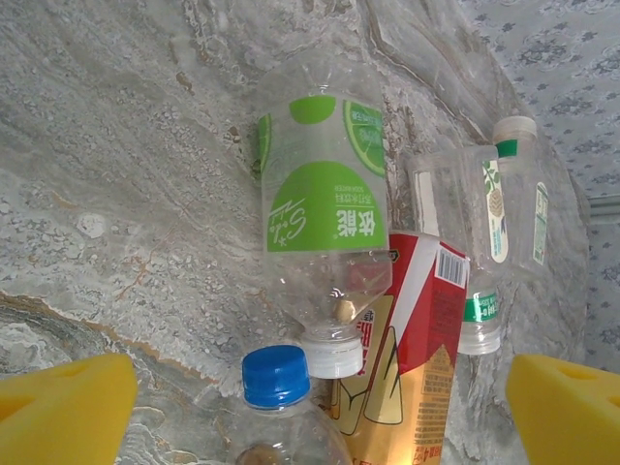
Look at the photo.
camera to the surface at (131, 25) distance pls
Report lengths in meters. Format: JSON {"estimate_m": 0.172}
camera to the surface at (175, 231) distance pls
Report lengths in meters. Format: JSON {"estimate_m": 0.181}
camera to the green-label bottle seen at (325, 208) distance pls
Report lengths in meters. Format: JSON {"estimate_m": 0.175}
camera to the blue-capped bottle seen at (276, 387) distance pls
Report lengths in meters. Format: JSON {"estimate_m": 0.161}
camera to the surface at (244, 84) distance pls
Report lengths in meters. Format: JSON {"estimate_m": 0.211}
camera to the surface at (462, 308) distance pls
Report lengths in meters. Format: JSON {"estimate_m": 0.231}
